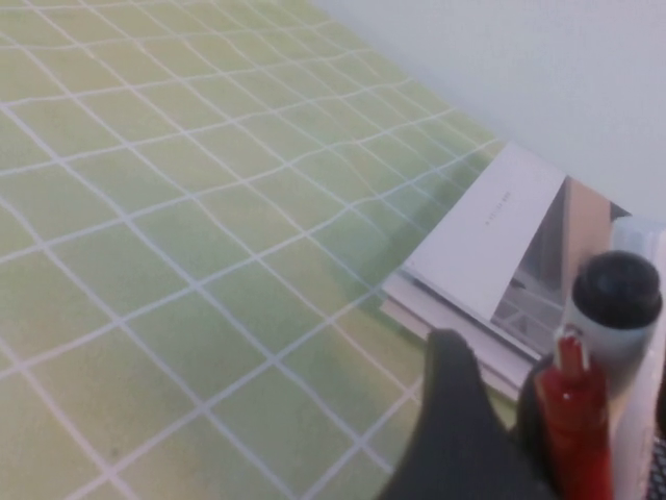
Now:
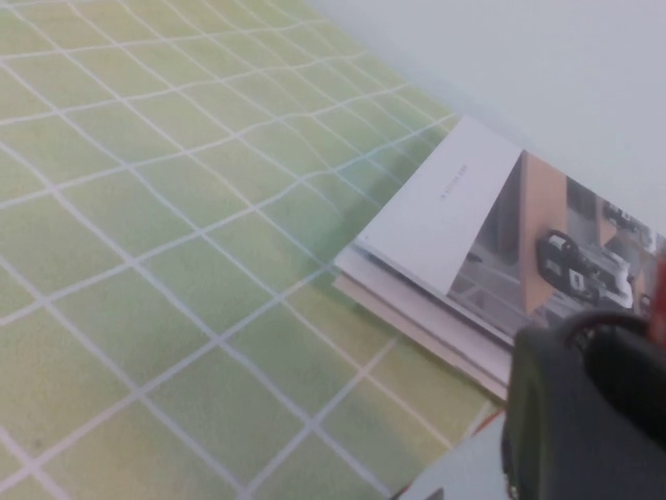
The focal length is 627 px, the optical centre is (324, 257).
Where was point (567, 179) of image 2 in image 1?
[611, 205]
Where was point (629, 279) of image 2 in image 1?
out of view
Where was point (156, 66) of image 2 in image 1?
[215, 99]
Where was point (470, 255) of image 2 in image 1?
[514, 281]
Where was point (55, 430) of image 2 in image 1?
[130, 440]
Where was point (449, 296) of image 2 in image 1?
[492, 321]
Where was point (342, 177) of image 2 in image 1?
[389, 203]
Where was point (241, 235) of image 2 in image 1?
[294, 260]
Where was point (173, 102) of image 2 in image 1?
[230, 133]
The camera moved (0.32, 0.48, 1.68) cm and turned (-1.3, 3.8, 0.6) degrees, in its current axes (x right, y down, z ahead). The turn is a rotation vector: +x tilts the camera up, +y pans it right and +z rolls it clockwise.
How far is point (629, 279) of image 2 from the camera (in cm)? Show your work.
Same point in image 1: out of view, so can't triangulate
Depth ≈ 35.9 cm
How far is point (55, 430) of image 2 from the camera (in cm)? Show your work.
Same point in image 1: (130, 440)
Lens distortion: small
Without the rotation = (130, 440) rotated by (1.3, -3.8, -0.6) degrees = (87, 431)
Disparity in x = 87 − 55 = 32 px
Pixels from centre = 87 − 324 = -237 px
Depth = (focal length × move right − pixels from centre × move ahead) ÷ disparity = (627 × 0.32 − (-237) × 1.68) ÷ 32 = (200.64 − (-398.16)) ÷ 32 = 598.8 ÷ 32 = 18.7 cm
